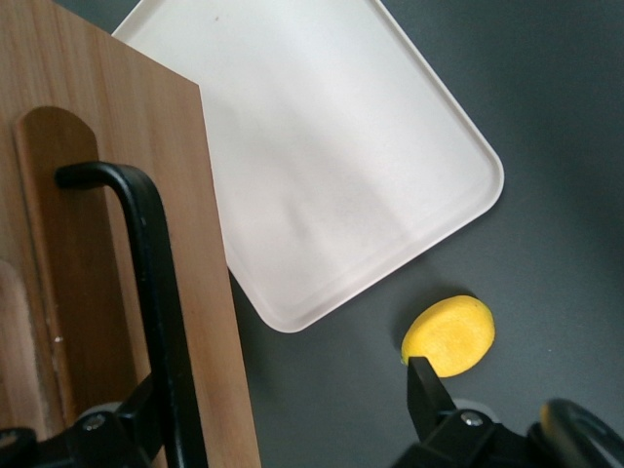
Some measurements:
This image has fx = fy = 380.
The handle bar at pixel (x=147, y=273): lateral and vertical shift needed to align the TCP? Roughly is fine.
left by 0.04 m, then up by 0.05 m
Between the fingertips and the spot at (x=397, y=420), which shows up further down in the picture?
the spot at (x=397, y=420)
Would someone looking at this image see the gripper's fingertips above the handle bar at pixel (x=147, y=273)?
no
